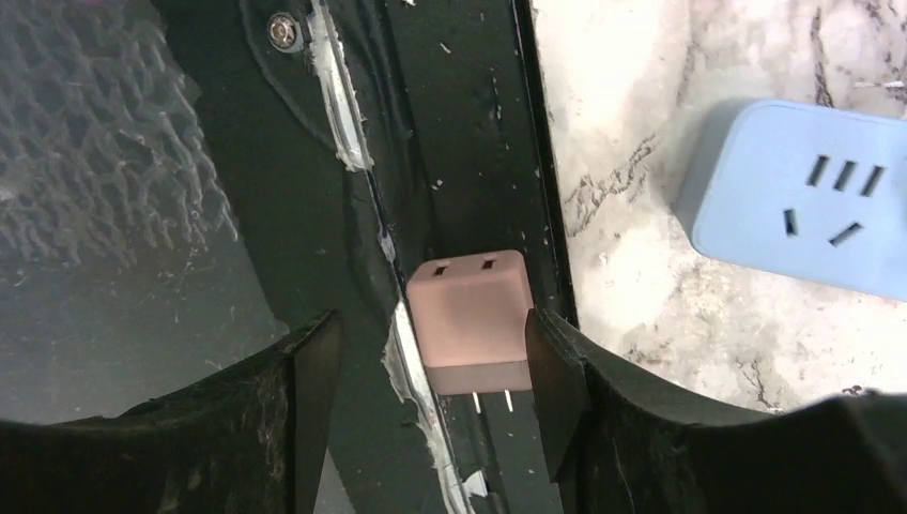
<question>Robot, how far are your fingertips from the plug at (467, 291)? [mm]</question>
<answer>14</answer>
